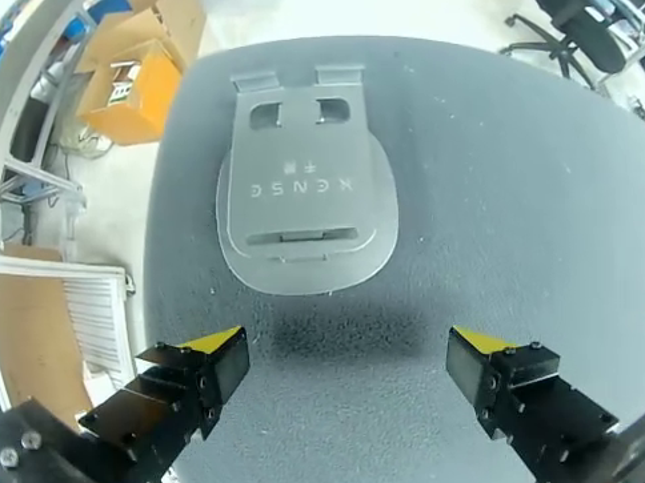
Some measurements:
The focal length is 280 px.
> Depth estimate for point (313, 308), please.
12.5 centimeters
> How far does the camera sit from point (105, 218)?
95.1 centimeters
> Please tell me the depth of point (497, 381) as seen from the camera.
6.3 centimeters
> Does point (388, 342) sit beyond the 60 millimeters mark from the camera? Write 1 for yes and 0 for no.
1
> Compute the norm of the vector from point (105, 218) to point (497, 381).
134.5 centimeters
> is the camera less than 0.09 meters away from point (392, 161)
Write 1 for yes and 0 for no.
0
